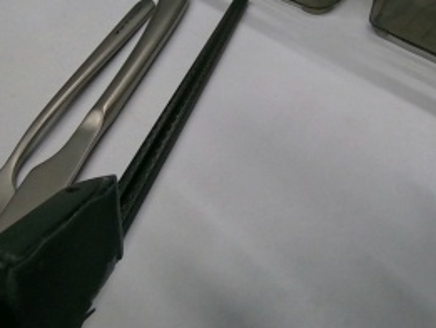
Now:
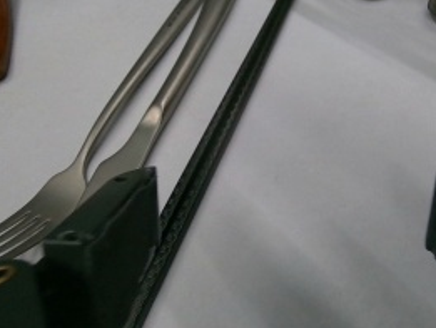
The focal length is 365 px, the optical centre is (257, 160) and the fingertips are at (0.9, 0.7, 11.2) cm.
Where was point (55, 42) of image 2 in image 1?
out of view
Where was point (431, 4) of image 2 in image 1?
[372, 17]
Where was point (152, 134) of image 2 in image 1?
[92, 138]
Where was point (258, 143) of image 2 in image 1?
[204, 145]
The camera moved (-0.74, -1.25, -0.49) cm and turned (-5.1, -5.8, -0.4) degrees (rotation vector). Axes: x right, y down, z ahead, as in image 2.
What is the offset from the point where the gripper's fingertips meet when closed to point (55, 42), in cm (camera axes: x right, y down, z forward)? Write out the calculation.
In image 1: out of view, so can't triangulate
Estimated depth ~ 22.1 cm
Right of the camera = (x - centre x) * depth / focal length = (55 - 257) * 22.1 / 365 = -12.2 cm
Down from the camera = (y - centre y) * depth / focal length = (42 - 160) * 22.1 / 365 = -7.1 cm
From the fingertips = (right, down, depth) - fingertips = (-12.2, -7.1, 22.1) - (0.9, 0.7, 11.2) = (-13.1, -7.8, 10.9) cm
Is that point where the fingertips would close? no
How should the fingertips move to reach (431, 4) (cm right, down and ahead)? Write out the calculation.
In image 1: (372, 17)
Lens distortion: small
Without the rotation = (372, 17) rotated by (5.1, 5.8, 0.4) degrees = (421, -28)
Shift in y = -28 - 4 = -32 px
Pixels from centre = -28 - 160 = -188 px
Depth = (focal length * move down - pixels from centre * move ahead) / shift = (365 * (-1.25) - (-188) * (-0.49)) / (-32) = (-456.25 - 92.12) / (-32) = -548.37 / (-32) = 17.1 cm
Right of the camera ~ 8.3 cm
Down from the camera ~ -7.4 cm
From the fingertips = (right, down, depth) - fingertips = (8.3, -7.4, 17.1) - (0.9, 0.7, 11.2) = (7.4, -8.1, 5.9) cm
Is that point where the fingertips would close? no
